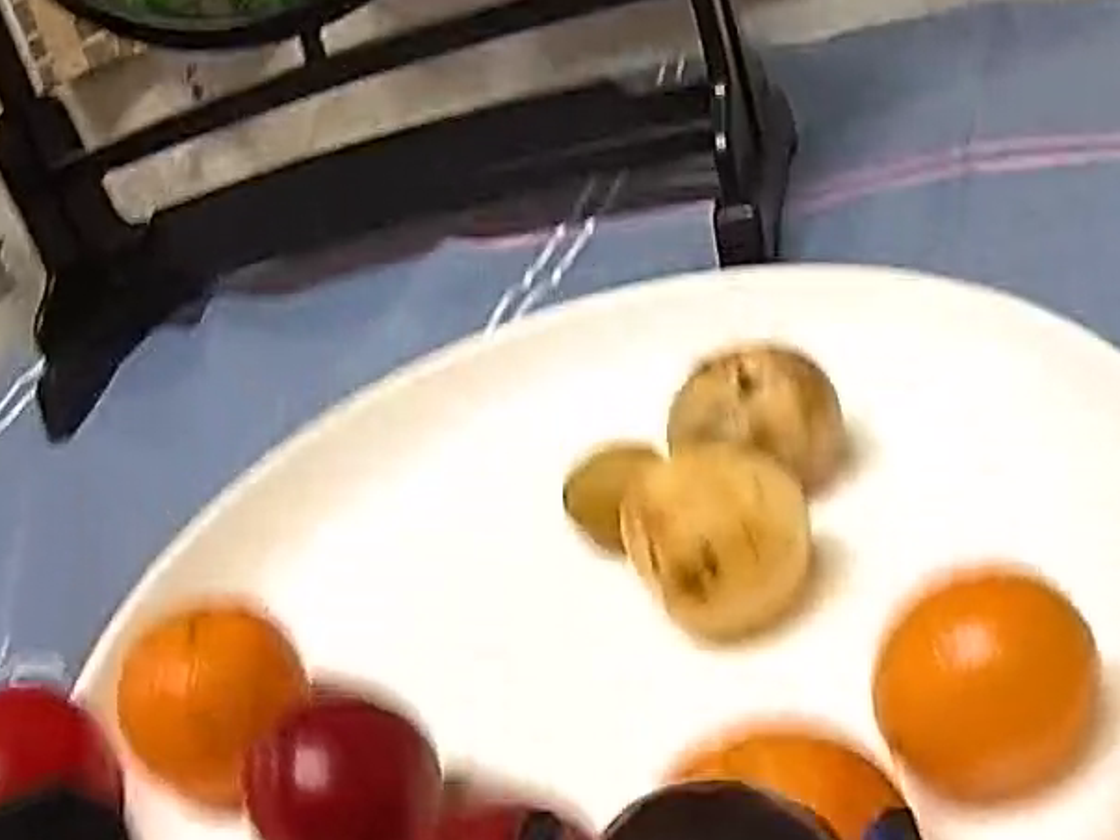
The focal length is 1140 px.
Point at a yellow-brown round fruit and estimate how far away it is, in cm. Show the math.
Position in the image: (756, 394)
Edges: (683, 384), (845, 433)
Size in the image = √((845 − 683)² + (433 − 384)²) = 169 px
True size ≈ 3.9 cm
Distance = focal length × true size / size in the image = 1140 × 3.9 / 169 = 26.3 cm
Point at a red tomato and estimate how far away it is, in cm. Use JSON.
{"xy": [23, 738], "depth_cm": 12.2}
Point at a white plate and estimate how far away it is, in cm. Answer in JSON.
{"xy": [405, 538], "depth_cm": 29.8}
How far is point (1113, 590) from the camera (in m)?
0.210
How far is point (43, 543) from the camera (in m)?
0.377
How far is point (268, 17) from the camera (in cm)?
41.5
